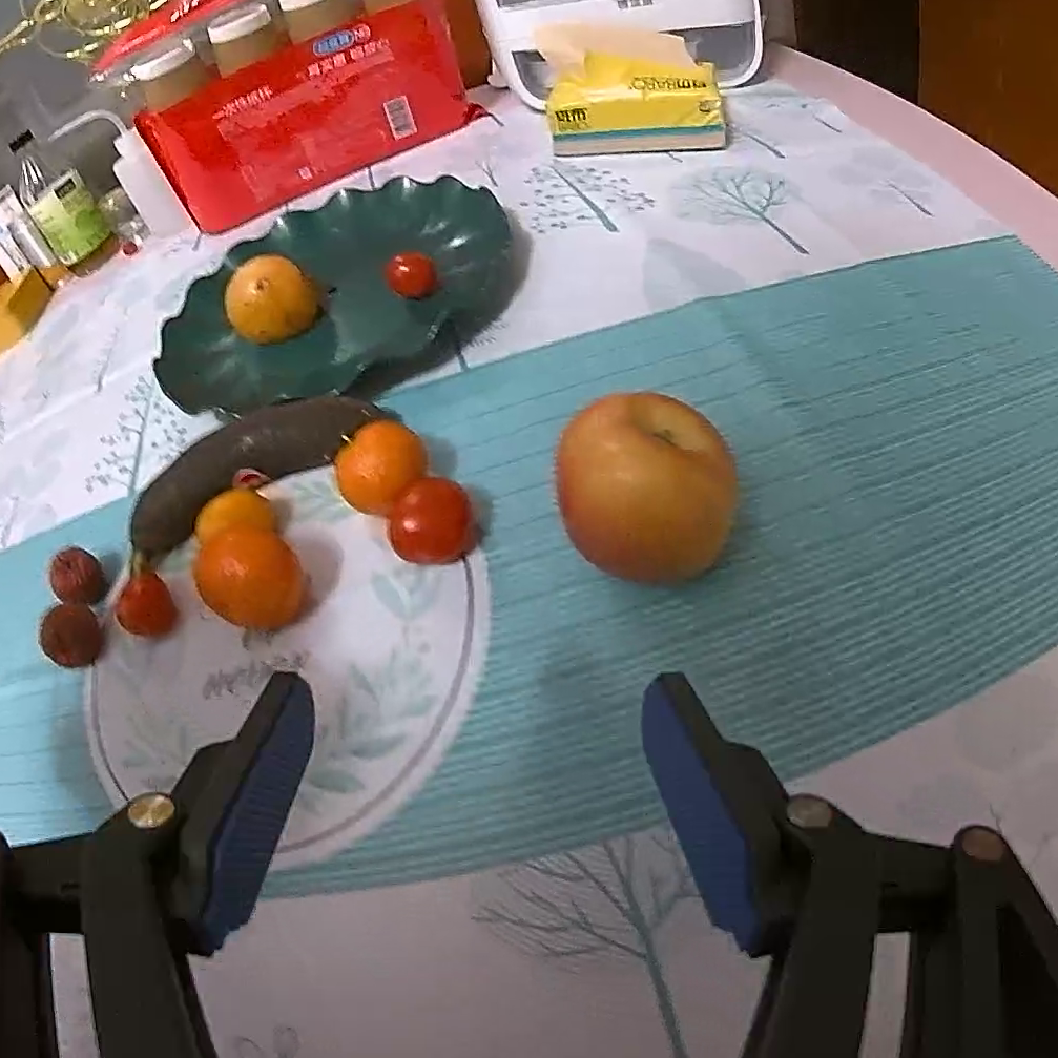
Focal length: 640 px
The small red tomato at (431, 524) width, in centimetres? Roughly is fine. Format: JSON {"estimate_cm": 3}
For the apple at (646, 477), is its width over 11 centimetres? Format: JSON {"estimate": false}
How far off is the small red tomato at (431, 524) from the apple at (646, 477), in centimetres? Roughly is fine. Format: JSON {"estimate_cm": 9}
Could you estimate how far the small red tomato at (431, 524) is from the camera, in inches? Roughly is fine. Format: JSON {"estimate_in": 9}
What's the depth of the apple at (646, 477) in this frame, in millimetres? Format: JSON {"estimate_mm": 185}
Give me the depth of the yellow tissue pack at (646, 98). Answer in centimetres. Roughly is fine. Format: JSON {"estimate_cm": 38}
